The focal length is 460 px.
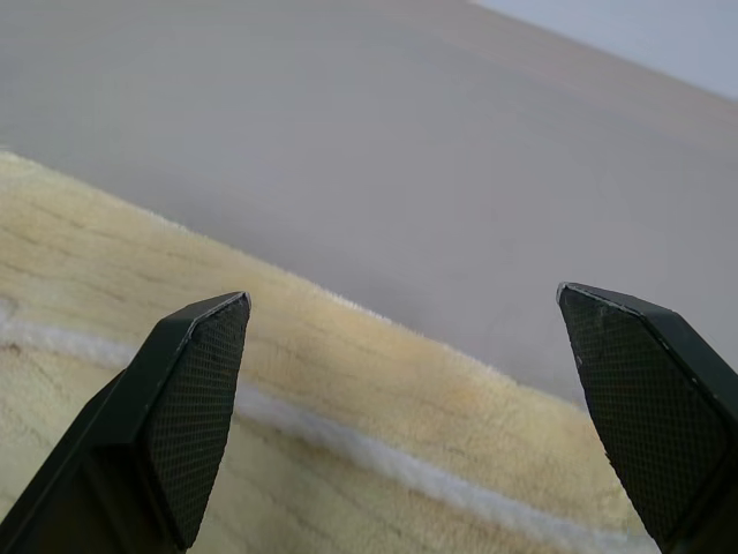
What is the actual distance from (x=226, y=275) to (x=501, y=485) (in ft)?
0.381

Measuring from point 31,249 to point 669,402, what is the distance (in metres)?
0.194

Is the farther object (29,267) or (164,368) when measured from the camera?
(29,267)

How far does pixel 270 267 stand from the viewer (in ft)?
0.577

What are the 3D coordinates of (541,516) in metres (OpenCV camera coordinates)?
(0.048, 0.065, 0.123)

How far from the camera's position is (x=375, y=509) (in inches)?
5.01

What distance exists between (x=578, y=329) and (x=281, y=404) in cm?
9.1

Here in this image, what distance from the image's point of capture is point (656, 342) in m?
0.070

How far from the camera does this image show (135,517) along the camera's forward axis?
6.1 cm

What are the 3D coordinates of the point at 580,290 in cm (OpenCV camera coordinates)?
(4.6, 0.3, 9.5)

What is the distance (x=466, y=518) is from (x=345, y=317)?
0.242ft

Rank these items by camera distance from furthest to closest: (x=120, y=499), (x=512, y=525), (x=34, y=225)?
(x=34, y=225) > (x=512, y=525) > (x=120, y=499)

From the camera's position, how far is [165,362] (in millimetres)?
66

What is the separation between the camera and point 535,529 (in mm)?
122

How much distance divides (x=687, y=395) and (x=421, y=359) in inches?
3.73

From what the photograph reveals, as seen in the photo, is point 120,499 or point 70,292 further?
point 70,292

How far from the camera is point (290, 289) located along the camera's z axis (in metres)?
0.170

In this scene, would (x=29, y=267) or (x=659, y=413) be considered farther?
(x=29, y=267)

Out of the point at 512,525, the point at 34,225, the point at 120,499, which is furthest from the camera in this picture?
the point at 34,225

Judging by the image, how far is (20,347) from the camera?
0.477 feet

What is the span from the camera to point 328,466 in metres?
0.134

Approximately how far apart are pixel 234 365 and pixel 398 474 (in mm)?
67

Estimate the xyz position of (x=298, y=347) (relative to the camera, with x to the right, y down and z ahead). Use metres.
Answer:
(-0.023, 0.024, 0.154)
